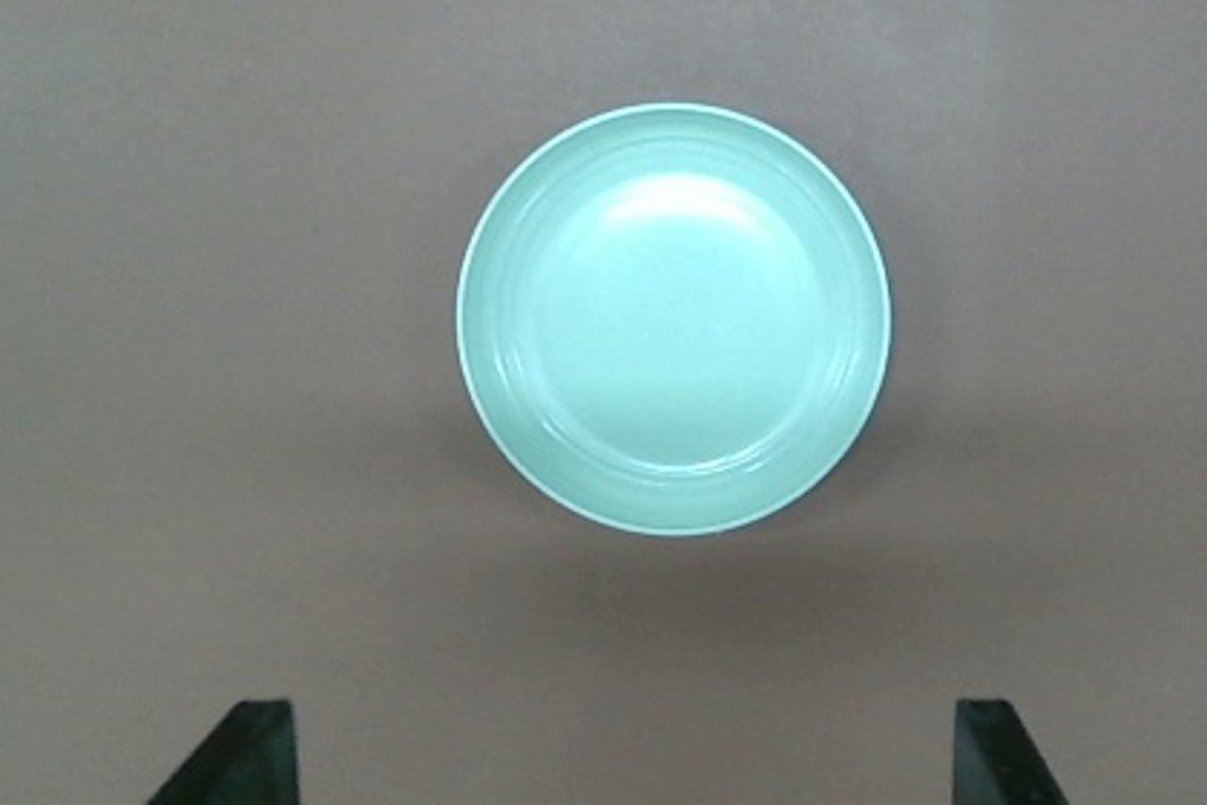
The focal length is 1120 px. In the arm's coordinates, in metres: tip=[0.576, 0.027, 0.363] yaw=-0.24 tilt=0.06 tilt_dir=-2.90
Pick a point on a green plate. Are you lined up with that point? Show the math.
Green plate: at (673, 320)
Spot straight below the gripper: (719, 344)
Gap right in the picture ≈ -0.021 m
Gap up in the picture ≈ 0.011 m
Picture right, in the arm's axes = (cos(yaw), sin(yaw)) = (cos(-0.24), sin(-0.24)) = (0.971, -0.238)
Picture up, in the arm's axes = (-sin(yaw), cos(yaw)) = (0.238, 0.971)
Move = gap right · picture right + gap up · picture up = -0.021 · (0.971, -0.238) + 0.011 · (0.238, 0.971) = (-0.018, 0.016) m
Target = tip + move = (0.576, 0.027) + (-0.018, 0.016) = (0.558, 0.043) m
Length of the move = √((-0.018)² + 0.016²) = 0.024 m
Lined up (within 0.02 m)? 0.024 ≥ 0.02, so no
